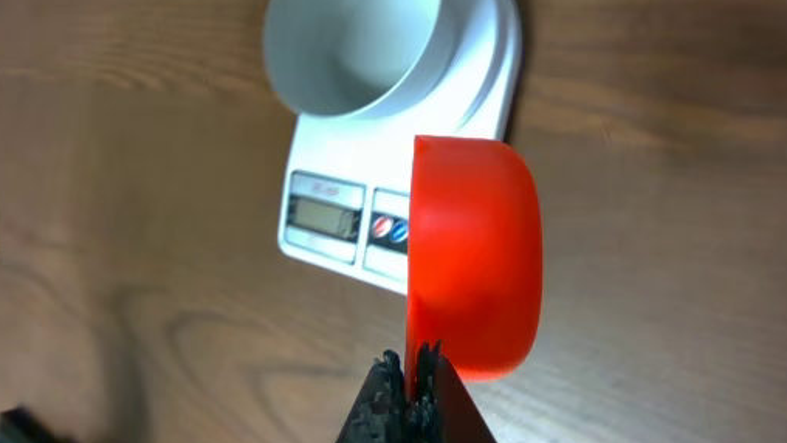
Can you estimate how long the red plastic scoop is? Roughly is fine.
=> close to 6 centimetres
Do you know how wide the red plastic scoop is? Roughly is fine.
=> Around 3 centimetres, I'd say.
What distance is the red plastic scoop from the camera at? Roughly is fine.
=> Roughly 11 centimetres.
